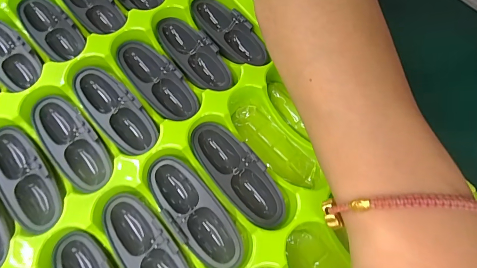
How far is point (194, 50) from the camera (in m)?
0.20
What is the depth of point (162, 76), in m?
0.20
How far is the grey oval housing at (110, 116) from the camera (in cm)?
19.3
